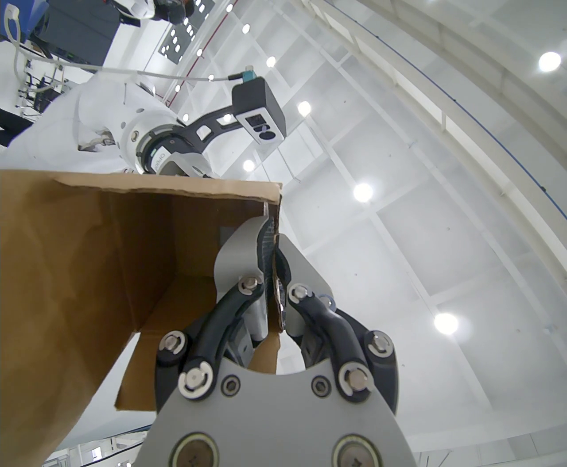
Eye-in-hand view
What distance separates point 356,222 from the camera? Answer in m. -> 4.91 meters.
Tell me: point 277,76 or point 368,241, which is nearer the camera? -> Point 368,241.
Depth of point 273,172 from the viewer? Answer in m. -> 6.63 meters.
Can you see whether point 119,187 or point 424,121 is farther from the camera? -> Point 424,121.
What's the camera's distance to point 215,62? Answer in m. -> 7.23 meters.
